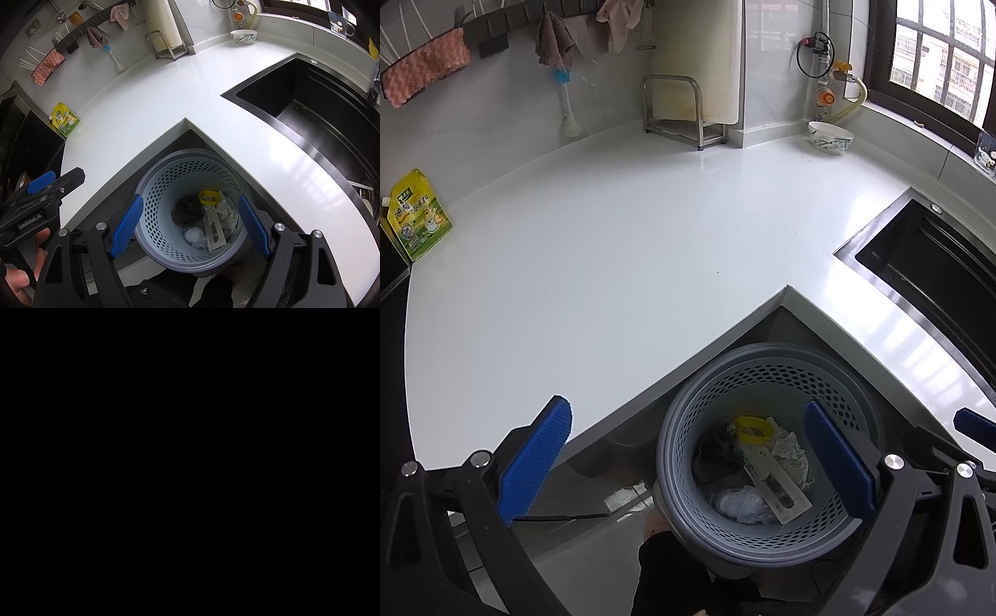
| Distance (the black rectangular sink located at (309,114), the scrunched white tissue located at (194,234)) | 60 cm |
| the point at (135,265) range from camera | 89 cm |
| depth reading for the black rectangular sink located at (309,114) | 41 cm |
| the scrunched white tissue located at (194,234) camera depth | 38 cm |
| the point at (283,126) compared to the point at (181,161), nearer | the point at (283,126) |
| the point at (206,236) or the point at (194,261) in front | the point at (194,261) |
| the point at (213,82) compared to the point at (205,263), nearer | the point at (205,263) |
